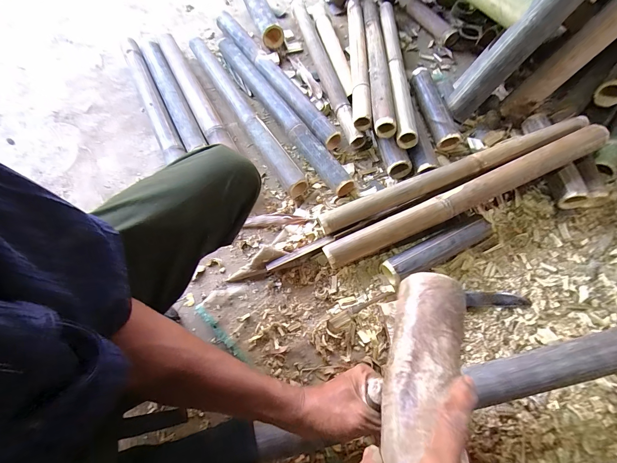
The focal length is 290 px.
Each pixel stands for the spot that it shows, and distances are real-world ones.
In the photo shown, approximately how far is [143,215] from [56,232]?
0.434 ft

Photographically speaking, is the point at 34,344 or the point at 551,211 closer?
the point at 34,344

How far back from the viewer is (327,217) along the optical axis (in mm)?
606

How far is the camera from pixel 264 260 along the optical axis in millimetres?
609

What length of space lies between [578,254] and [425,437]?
0.66 m

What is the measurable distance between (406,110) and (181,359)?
2.175 feet

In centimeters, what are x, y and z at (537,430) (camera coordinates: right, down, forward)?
(40.3, 35.0, 50.3)

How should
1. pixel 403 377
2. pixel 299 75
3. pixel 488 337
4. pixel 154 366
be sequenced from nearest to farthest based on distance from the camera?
1. pixel 403 377
2. pixel 154 366
3. pixel 488 337
4. pixel 299 75

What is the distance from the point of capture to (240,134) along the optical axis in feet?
2.63

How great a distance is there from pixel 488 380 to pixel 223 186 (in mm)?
502

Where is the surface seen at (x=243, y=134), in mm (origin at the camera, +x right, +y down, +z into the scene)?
(-183, -275, 808)

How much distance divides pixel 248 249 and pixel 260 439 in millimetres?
356

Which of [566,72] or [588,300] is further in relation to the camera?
[566,72]

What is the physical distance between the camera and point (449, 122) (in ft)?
2.29

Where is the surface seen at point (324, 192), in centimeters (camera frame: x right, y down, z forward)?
(3.9, -9.6, 70.4)

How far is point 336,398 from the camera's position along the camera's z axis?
31.6 centimetres

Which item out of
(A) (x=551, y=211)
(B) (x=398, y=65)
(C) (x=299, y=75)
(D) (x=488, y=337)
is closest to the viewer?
(D) (x=488, y=337)

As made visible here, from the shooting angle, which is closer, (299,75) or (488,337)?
(488,337)

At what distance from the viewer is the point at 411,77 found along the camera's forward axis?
0.79m

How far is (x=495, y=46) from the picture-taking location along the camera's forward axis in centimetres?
66.2

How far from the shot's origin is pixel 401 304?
0.987ft

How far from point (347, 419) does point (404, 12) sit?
1217 mm

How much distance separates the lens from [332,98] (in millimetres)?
794
